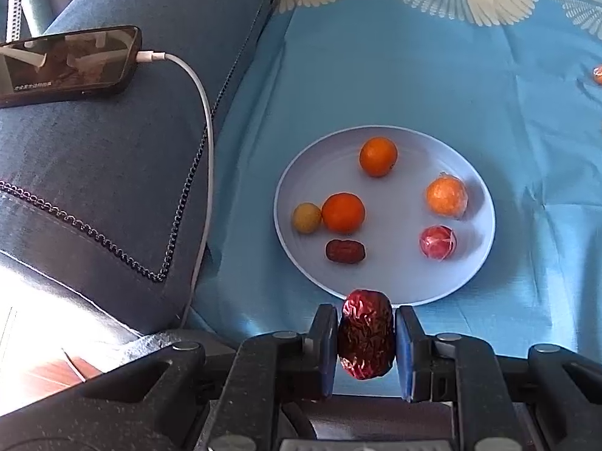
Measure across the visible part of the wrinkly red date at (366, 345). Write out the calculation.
Actual size: about 2.9 cm
Edge pixels: (366, 290), (366, 379)
Size in pixels = 379 - 290 = 89 px
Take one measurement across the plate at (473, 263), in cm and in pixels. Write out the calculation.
Actual size: about 20.2 cm
Edge pixels: (274, 200), (495, 229)
Size in pixels = sqrt((495 - 274)^2 + (229 - 200)^2) = 223 px
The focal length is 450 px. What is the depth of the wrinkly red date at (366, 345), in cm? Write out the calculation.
Distance = focal length * actual size / size in pixels = 450 * 2.9 / 89 = 14.7 cm
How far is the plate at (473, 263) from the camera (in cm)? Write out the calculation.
Distance = focal length * actual size / size in pixels = 450 * 20.2 / 223 = 40.8 cm
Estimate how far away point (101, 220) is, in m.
0.264
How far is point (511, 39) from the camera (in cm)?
61.8
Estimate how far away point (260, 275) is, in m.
0.367
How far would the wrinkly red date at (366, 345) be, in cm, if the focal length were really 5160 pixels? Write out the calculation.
Distance = focal length * actual size / size in pixels = 5160 * 2.9 / 89 = 168.1 cm
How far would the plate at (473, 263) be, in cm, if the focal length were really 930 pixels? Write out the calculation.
Distance = focal length * actual size / size in pixels = 930 * 20.2 / 223 = 84.2 cm
